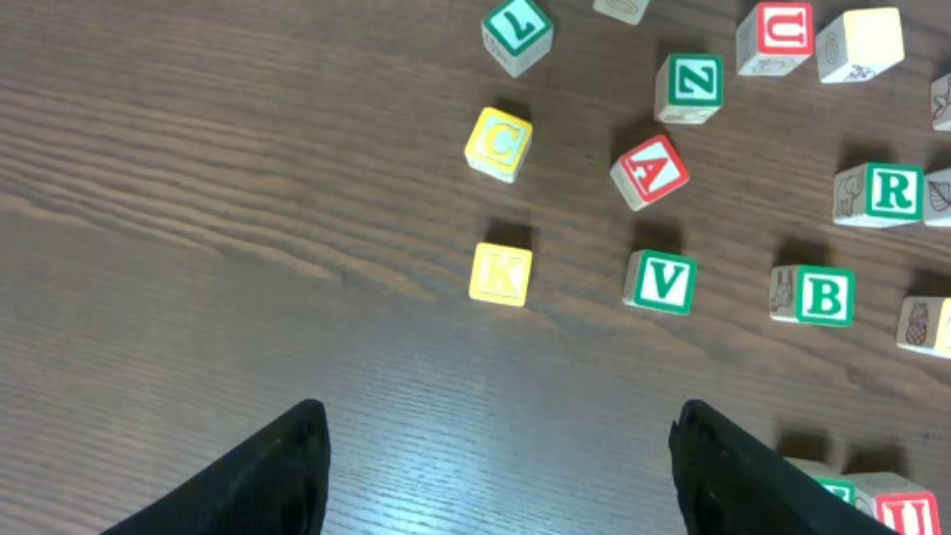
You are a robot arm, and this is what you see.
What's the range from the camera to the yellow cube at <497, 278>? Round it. Roughly 29 cm.
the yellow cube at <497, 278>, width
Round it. Roughly 3 cm.
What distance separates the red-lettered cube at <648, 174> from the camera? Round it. Roughly 29 cm.
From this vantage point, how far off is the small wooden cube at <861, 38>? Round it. Roughly 29 cm.
